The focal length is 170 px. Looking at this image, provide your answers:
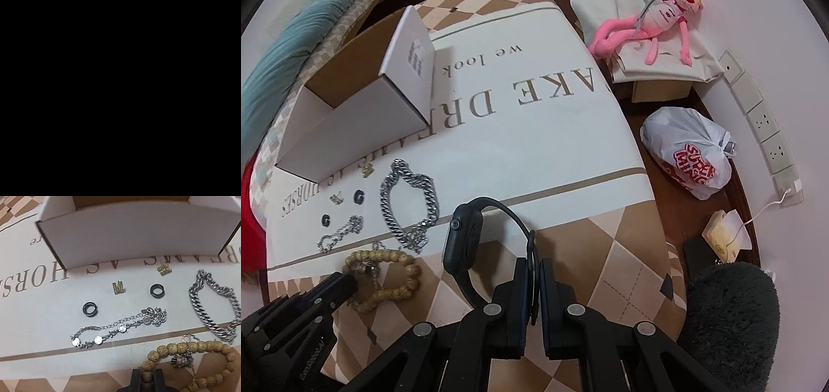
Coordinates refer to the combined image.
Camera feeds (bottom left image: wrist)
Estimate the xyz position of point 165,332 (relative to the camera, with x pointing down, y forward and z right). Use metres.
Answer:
(0.033, 0.135, 0.039)

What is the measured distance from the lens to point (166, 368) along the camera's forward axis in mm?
122

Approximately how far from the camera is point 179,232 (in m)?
0.142

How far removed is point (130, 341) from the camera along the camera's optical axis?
134mm

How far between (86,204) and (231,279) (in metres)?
0.217

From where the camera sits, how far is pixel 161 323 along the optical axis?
0.139 m

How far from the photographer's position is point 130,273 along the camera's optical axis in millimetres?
163

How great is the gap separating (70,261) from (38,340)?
0.082 metres

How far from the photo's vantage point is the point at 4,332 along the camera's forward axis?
148mm

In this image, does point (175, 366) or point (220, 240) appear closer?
point (175, 366)

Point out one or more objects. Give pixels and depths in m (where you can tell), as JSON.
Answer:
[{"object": "beaded bracelet", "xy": [201, 348]}, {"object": "white box", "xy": [133, 236], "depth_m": 0.146}, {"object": "printed tablecloth", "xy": [9, 314], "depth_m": 0.156}]

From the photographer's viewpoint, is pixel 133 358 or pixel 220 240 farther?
pixel 220 240

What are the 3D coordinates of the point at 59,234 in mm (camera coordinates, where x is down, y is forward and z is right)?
(-53, 131, -53)

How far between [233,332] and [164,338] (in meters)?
0.071

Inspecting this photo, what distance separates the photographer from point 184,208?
115 mm

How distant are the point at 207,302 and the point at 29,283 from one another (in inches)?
7.50

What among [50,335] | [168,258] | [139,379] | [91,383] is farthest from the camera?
[168,258]

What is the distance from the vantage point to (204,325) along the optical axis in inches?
5.31
